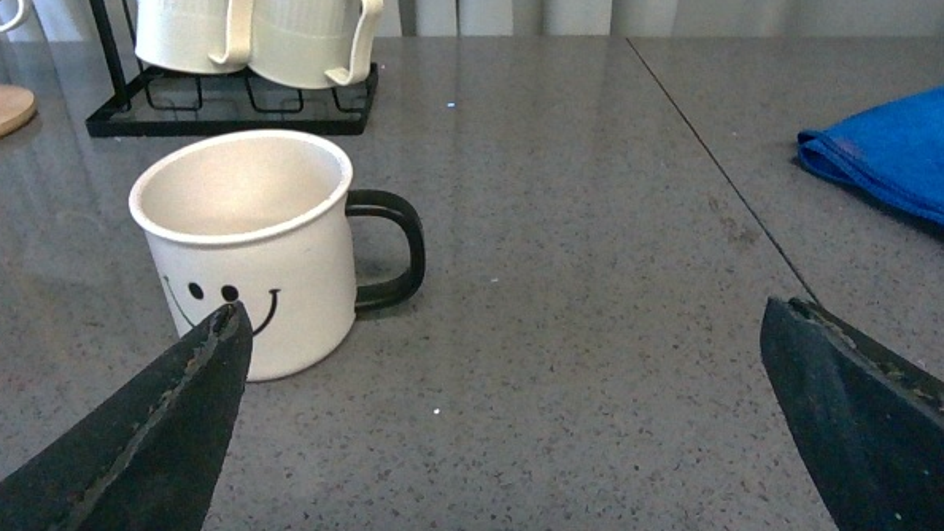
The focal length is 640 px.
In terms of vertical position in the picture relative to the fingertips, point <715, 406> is further down.
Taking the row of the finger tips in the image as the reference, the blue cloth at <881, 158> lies above it.
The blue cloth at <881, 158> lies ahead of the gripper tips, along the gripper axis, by 30.0 cm.
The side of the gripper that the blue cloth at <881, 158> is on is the right.
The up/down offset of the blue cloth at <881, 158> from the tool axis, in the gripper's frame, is 13.5 cm down.
